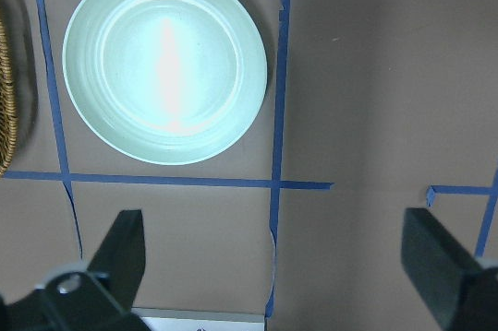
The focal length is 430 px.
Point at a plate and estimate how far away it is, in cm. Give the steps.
Position in the image: (164, 60)
Endpoints: (71, 18), (258, 111)
Size in pixels = sqrt((258 - 71)**2 + (111 - 18)**2) = 209 px
Physical size ~ 19.7 cm
Depth = focal length * physical size / size in pixels = 430 * 19.7 / 209 = 40.5 cm
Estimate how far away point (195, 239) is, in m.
0.512
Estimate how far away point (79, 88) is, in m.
0.429
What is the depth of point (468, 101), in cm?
43.4
